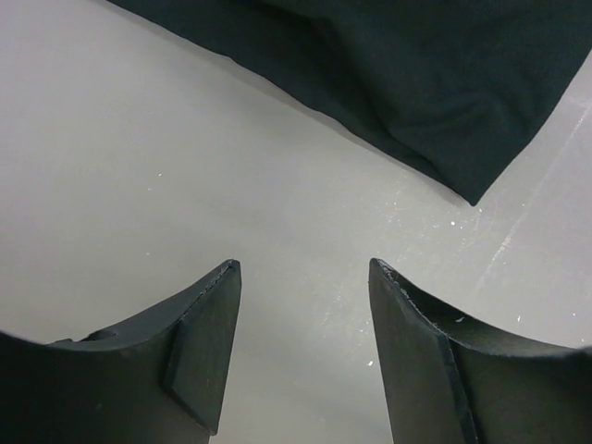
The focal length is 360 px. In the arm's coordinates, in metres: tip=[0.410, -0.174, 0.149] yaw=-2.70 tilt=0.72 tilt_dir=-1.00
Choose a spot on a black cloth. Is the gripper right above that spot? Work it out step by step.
Black cloth: at (449, 83)
Where the gripper would land: (324, 222)
Gap right in the picture ≈ 0.082 m
Gap up in the picture ≈ 0.095 m
Picture right, in the arm's axes = (cos(yaw), sin(yaw)) = (cos(-2.70), sin(-2.70)) = (-0.904, -0.427)
Picture up, in the arm's axes = (-sin(yaw), cos(yaw)) = (0.427, -0.904)
Move = gap right · picture right + gap up · picture up = 0.082 · (-0.904, -0.427) + 0.095 · (0.427, -0.904) = (-0.034, -0.121) m
New position = tip + move = (0.410, -0.174) + (-0.034, -0.121) = (0.376, -0.295) m
Length of the move = √((-0.034)² + (-0.121)²) = 0.126 m
Lined up (within 0.02 m)? 0.126 ≥ 0.02, so no
